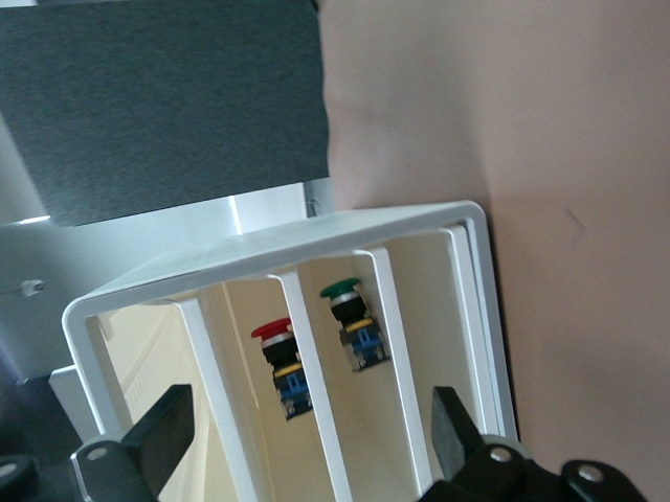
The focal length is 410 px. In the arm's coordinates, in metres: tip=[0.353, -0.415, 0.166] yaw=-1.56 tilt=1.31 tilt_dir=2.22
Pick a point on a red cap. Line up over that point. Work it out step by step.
Red cap: at (277, 326)
Where the gripper would land: (637, 302)
Error right in the image ≈ -0.136 m
Error up in the image ≈ -0.103 m
Image right, in the arm's axes = (cos(yaw), sin(yaw)) = (cos(-1.56), sin(-1.56)) = (0.011, -1.000)
Image up, in the arm's axes = (-sin(yaw), cos(yaw)) = (1.000, 0.011)
Move = error right * image right + error up * image up = -0.136 * (0.011, -1.000) + (-0.103) * (1.000, 0.011) = (-0.104, 0.135) m
Goal = tip + move = (0.353, -0.415) + (-0.104, 0.135) = (0.249, -0.280) m
Length of the move = sqrt((-0.104)^2 + 0.135^2) = 0.170 m
Already lined up (within 0.02 m)? 0.170 >= 0.02, so no
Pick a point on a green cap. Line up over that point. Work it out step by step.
Green cap: at (336, 290)
Where the gripper would land: (637, 302)
Error right in the image ≈ -0.154 m
Error up in the image ≈ -0.097 m (measured in the arm's xy plane; from this camera angle, the point appears above the landing spot)
Image right, in the arm's axes = (cos(yaw), sin(yaw)) = (cos(-1.56), sin(-1.56)) = (0.011, -1.000)
Image up, in the arm's axes = (-sin(yaw), cos(yaw)) = (1.000, 0.011)
Move = error right * image right + error up * image up = -0.154 * (0.011, -1.000) + (-0.097) * (1.000, 0.011) = (-0.099, 0.153) m
Goal = tip + move = (0.353, -0.415) + (-0.099, 0.153) = (0.254, -0.262) m
Length of the move = sqrt((-0.099)^2 + 0.153^2) = 0.182 m
Already lined up (within 0.02 m)? 0.182 >= 0.02, so no
